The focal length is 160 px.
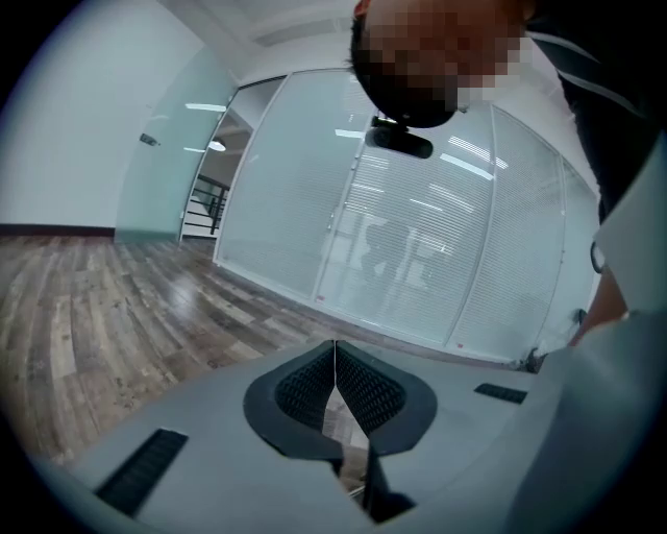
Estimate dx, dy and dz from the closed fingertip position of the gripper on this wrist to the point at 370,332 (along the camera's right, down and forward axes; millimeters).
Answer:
(248, 411, 922)

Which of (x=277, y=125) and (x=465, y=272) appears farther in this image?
(x=277, y=125)

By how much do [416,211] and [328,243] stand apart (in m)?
0.653

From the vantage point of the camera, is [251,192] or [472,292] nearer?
[472,292]

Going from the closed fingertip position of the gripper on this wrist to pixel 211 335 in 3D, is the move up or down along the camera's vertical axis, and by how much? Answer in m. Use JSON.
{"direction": "down", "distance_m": 0.244}

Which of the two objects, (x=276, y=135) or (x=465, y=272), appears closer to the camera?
(x=465, y=272)

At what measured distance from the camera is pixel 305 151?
1106 millimetres

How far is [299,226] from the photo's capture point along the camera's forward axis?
115.2 cm

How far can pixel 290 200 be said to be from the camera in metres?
1.157

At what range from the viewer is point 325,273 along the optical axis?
1.133m

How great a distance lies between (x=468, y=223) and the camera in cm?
89.6

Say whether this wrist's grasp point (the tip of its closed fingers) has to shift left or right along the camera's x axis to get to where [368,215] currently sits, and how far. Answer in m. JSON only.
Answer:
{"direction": "right", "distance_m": 0.232}

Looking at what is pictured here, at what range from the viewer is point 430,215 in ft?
3.139

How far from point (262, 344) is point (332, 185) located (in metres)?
1.090

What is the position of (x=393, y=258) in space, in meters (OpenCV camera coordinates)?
(0.406, -0.051, 1.032)

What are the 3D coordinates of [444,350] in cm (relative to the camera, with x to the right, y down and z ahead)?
(83.7, 64.7, 96.1)

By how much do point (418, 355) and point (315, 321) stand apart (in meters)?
0.705

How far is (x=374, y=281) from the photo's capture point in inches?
41.99

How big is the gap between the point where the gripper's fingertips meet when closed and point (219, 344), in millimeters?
672

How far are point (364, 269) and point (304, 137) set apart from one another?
120.3 cm

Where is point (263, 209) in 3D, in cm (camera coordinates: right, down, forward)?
(-59.3, -47.6, 121.6)

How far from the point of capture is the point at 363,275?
1.080 meters

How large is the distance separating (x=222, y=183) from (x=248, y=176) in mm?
1243

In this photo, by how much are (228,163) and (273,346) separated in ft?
8.545

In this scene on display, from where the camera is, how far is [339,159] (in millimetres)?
1052
